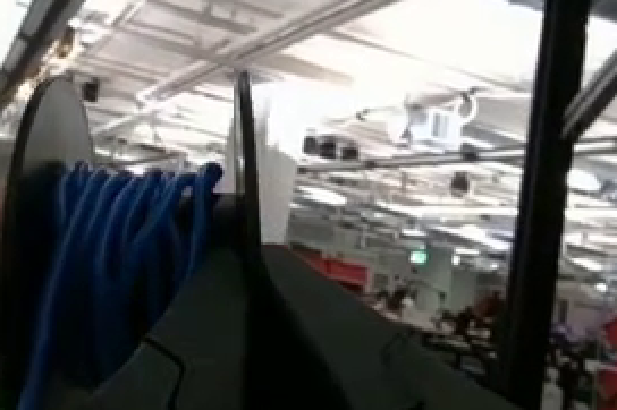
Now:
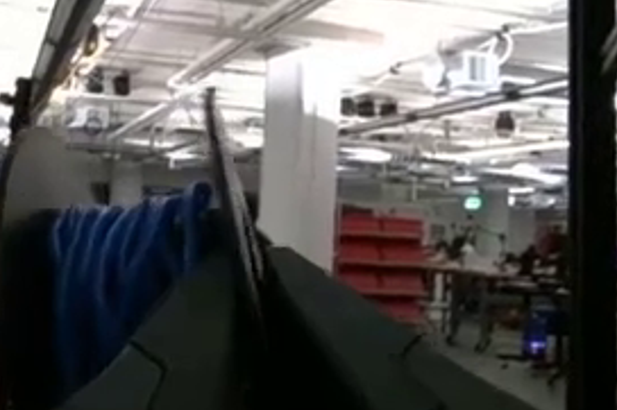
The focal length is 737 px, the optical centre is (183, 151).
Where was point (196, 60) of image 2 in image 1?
[168, 77]
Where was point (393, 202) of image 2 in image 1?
[342, 247]
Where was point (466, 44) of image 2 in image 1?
[432, 100]
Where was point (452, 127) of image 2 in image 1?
[409, 181]
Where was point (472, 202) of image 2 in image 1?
[418, 257]
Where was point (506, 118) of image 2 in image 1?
[462, 179]
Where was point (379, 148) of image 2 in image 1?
[336, 191]
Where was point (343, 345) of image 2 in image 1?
on the gripper
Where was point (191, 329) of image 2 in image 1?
on the gripper
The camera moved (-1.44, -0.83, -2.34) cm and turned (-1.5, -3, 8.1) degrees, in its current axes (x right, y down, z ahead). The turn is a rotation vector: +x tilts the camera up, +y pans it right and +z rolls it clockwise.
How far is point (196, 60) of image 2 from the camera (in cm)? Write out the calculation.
Match in image 1: (168, 77)
Lens distortion: small
Without the rotation = (168, 77) rotated by (1.5, 3, -8.1) degrees = (195, 58)
Shift in y = 58 - 60 = -2 px, too small to triangulate
Depth by eye: about 595.3 cm
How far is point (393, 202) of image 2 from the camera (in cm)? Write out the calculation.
Match in image 1: (342, 247)
Lens distortion: small
Without the rotation = (342, 247) rotated by (1.5, 3, -8.1) degrees = (393, 202)
Shift in x = 393 - 393 = 0 px, too small to triangulate
Depth by eye: about 594.2 cm
